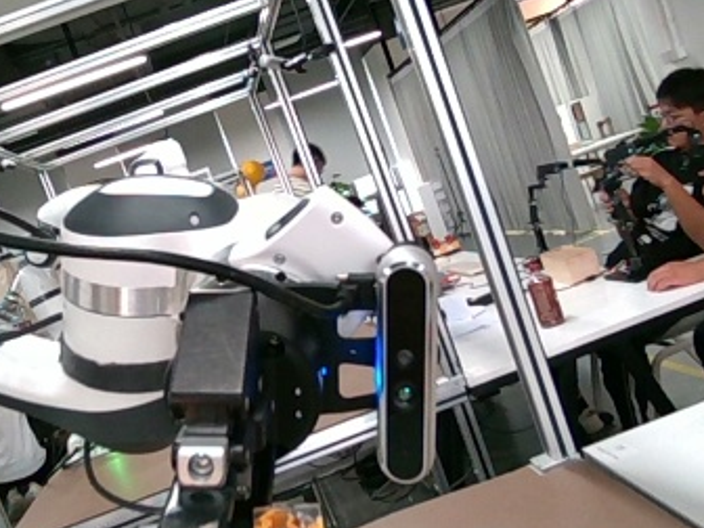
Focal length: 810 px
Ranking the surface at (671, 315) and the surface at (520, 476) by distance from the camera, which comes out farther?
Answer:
the surface at (671, 315)
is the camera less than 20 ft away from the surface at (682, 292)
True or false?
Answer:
true
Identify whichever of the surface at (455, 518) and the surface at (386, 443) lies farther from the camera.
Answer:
the surface at (455, 518)
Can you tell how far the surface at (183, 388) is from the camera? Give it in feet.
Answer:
1.3 ft
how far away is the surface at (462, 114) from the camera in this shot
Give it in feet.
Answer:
4.3 ft
